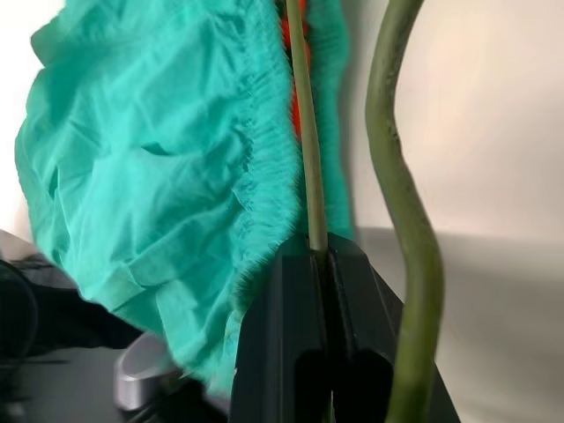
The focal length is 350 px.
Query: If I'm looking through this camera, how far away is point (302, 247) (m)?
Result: 0.078 metres.
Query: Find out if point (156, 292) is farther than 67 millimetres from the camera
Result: Yes.
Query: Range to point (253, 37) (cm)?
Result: 10.8 centimetres.
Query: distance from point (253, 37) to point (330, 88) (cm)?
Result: 2.9 centimetres.
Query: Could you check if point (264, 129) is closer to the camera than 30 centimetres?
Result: Yes.
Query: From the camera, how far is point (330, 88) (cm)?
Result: 11.0 centimetres.
